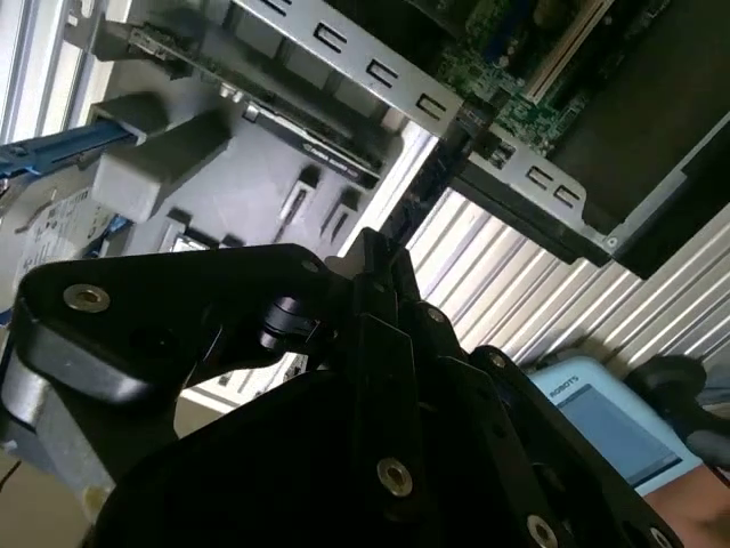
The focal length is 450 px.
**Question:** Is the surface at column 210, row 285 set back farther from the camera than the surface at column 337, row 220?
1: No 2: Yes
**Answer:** 1

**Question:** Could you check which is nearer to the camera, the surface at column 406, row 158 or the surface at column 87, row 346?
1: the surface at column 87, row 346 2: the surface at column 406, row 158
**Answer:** 1

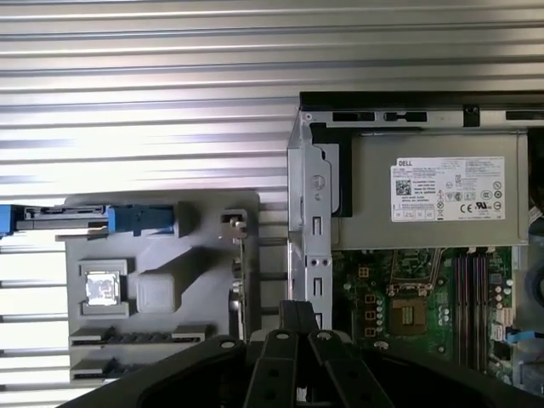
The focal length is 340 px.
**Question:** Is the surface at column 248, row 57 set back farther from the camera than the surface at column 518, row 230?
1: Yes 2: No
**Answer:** 1

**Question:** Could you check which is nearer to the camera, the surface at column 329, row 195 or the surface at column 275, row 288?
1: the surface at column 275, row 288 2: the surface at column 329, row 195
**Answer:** 2

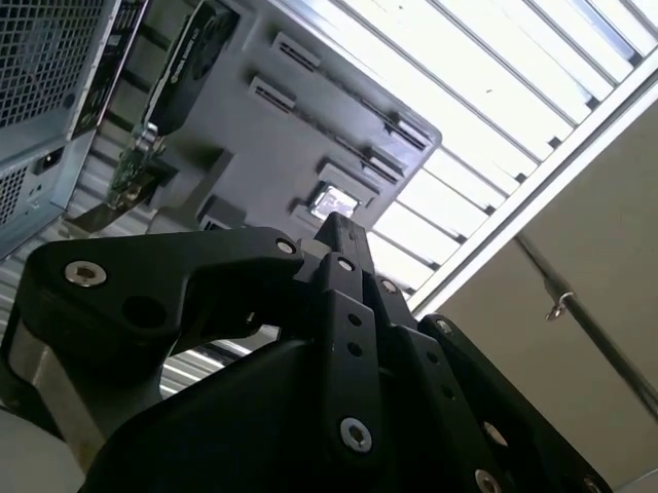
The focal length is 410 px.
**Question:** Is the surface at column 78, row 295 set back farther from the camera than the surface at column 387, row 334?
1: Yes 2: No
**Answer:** 2

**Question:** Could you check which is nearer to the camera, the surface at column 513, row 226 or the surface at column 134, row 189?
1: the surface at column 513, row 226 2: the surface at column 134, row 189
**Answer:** 2

